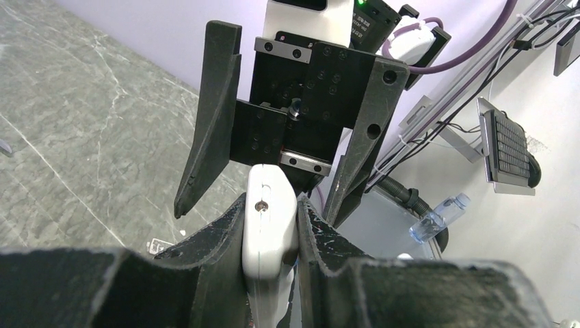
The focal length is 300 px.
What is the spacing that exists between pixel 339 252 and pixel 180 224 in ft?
1.37

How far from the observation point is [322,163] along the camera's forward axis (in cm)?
22.3

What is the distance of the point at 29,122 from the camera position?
0.43 m

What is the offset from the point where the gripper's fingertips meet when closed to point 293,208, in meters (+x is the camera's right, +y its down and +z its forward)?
(0.008, -0.001, -0.035)

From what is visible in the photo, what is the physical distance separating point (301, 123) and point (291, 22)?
6.8cm

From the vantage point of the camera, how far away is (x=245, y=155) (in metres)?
0.23

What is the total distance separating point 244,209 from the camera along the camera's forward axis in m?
0.12

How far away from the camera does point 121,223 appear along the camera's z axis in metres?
0.40

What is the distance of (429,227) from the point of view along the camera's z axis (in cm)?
82.7

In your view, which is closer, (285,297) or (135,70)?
(285,297)

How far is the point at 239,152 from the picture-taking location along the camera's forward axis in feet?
0.74

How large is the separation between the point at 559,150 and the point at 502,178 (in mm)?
565

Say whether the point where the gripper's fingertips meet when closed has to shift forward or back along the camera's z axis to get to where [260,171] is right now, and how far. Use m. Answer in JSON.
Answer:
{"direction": "back", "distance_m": 0.028}

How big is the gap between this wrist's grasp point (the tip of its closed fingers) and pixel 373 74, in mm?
93

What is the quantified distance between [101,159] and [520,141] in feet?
2.92

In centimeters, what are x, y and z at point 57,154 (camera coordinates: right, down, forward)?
(-33.6, -1.7, 42.3)

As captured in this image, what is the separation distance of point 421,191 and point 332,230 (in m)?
1.05

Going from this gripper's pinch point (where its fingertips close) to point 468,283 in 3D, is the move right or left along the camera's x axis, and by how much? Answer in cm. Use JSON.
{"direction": "right", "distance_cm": 2.6}

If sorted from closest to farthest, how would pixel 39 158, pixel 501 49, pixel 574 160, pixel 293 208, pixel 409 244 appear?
pixel 293 208 < pixel 39 158 < pixel 501 49 < pixel 409 244 < pixel 574 160

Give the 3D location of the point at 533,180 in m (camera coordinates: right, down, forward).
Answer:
(0.666, 0.039, 0.795)

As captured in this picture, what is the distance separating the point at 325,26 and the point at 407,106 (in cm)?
68.9

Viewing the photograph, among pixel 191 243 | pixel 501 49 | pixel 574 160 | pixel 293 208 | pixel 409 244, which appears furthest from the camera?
pixel 574 160

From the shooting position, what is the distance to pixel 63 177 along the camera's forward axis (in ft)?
1.32

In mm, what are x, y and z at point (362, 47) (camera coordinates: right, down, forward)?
(62, -100, 248)

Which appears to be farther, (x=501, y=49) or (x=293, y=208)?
(x=501, y=49)

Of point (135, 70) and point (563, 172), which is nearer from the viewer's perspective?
point (135, 70)

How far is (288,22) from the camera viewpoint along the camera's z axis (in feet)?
0.63
